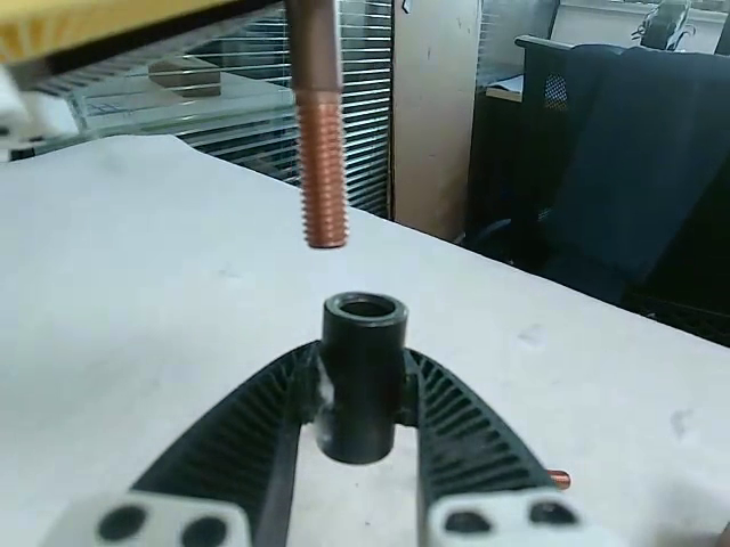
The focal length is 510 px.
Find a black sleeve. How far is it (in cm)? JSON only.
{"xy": [363, 369], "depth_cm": 11.5}
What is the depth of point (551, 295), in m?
0.439
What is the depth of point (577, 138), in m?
0.462
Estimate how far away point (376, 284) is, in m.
0.430
